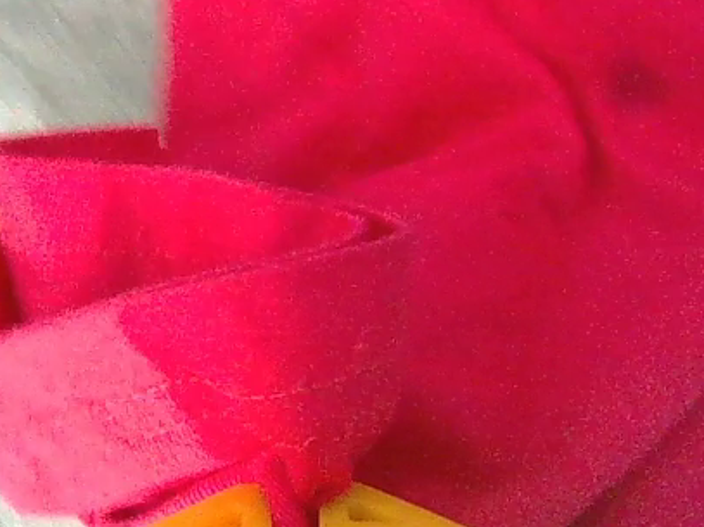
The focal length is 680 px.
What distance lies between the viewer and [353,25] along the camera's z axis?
204mm

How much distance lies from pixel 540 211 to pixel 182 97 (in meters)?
0.15

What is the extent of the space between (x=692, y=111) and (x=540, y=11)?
0.144ft

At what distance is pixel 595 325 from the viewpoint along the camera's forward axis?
16.3cm

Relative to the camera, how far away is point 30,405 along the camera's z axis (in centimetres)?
9.7

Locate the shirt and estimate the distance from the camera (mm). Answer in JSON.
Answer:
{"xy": [493, 139], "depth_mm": 178}

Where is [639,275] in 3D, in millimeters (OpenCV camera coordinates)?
(65, 3, 160)

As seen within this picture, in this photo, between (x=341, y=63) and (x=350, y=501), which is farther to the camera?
(x=341, y=63)

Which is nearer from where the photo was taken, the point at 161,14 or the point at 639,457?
the point at 639,457

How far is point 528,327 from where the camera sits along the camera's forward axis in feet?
0.56

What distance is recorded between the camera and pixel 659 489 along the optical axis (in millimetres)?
157

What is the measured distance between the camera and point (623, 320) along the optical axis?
0.526ft

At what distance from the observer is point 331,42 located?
210 millimetres

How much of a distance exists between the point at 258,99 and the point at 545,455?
145 mm

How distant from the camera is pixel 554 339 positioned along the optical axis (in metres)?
0.17

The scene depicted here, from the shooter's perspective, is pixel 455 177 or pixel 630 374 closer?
pixel 630 374

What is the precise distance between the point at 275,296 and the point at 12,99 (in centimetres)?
33.2

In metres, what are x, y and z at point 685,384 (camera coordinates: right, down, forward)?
(0.071, 0.026, 0.152)
